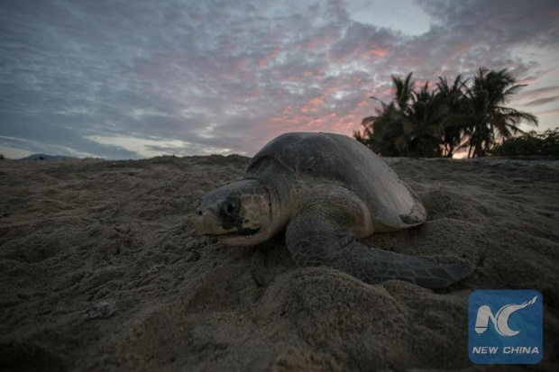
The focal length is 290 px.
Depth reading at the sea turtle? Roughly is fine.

About 0.71 meters

